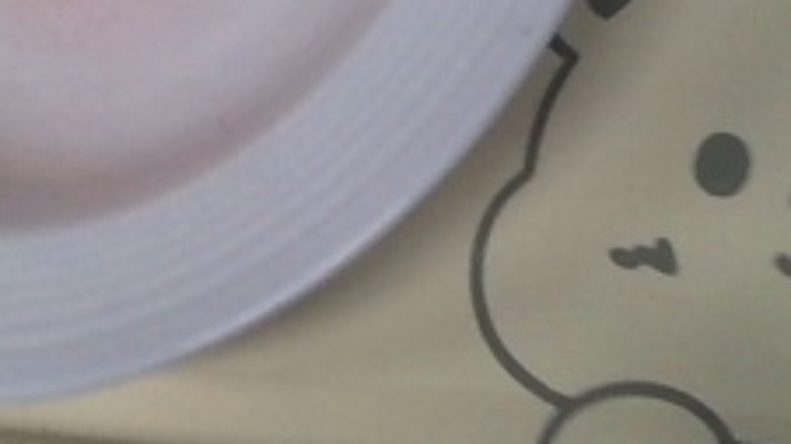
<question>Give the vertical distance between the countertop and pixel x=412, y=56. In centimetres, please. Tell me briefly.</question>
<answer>Pixel x=412, y=56 is 3.1 centimetres above the countertop.</answer>
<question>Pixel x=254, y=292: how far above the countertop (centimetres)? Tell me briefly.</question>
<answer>Measured up from the countertop, pixel x=254, y=292 is at 3.6 centimetres.</answer>
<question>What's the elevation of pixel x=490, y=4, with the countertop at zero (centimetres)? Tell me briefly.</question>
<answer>Pixel x=490, y=4 is 3.5 centimetres above the countertop.</answer>
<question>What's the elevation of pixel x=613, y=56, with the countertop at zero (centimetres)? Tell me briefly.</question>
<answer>Measured up from the countertop, pixel x=613, y=56 is at 0.0 centimetres.</answer>
